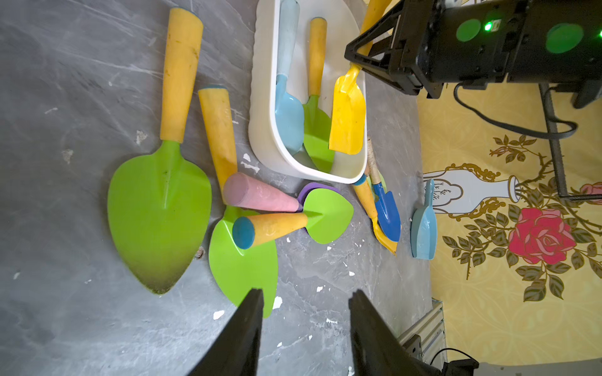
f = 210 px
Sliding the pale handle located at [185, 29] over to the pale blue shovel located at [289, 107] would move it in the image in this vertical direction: down.
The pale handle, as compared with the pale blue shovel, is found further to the left in the image.
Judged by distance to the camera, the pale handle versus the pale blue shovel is closer.
